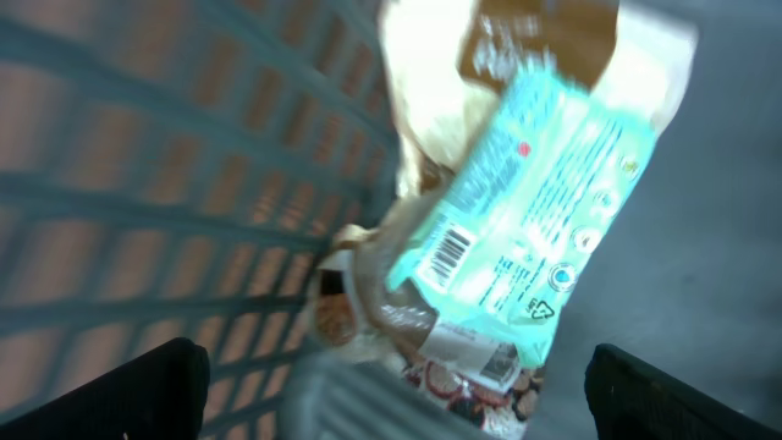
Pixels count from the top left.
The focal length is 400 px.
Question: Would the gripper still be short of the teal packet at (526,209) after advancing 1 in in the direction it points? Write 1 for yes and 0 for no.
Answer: 1

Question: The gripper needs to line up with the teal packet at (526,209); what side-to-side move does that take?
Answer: Maybe 2.3 in right.

